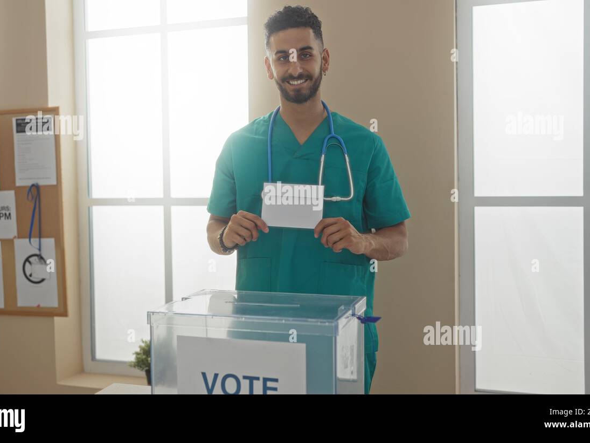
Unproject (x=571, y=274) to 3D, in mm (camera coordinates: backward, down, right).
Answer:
(-2276, 227, 1179)

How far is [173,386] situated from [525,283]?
1.90 m

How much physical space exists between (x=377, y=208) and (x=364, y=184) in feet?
0.29

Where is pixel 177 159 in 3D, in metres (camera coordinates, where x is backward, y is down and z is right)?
(-2.80, -0.32, -0.62)

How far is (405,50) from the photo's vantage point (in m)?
2.25

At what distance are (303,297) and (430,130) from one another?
146cm

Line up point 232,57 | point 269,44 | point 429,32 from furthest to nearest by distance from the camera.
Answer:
point 232,57 → point 429,32 → point 269,44

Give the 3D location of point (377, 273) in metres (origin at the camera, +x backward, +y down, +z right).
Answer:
(-2.33, 0.23, 0.36)

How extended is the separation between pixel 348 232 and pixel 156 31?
1906mm

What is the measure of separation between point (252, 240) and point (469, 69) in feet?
4.44

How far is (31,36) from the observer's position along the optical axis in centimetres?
274

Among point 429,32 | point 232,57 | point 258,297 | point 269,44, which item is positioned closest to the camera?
point 258,297

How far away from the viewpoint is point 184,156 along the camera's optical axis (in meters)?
2.79

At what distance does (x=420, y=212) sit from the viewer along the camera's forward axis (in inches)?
89.4

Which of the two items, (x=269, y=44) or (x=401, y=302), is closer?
(x=269, y=44)

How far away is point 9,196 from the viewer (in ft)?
9.25

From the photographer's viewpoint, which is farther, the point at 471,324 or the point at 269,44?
the point at 471,324

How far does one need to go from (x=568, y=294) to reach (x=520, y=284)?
19 cm

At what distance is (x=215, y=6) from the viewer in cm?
271

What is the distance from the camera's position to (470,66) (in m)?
2.34

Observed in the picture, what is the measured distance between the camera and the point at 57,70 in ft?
9.13

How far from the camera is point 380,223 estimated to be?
1.77 meters
